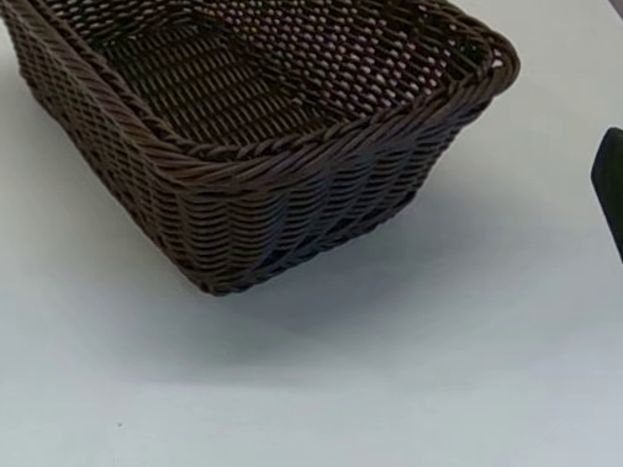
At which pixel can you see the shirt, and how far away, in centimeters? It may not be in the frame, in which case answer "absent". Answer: absent
Estimate how far from the lens the dark brown basket at [225, 63] is. It may not be in the frame, in which case answer "absent". Answer: about 51.0 cm
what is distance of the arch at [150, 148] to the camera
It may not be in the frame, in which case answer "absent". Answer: absent
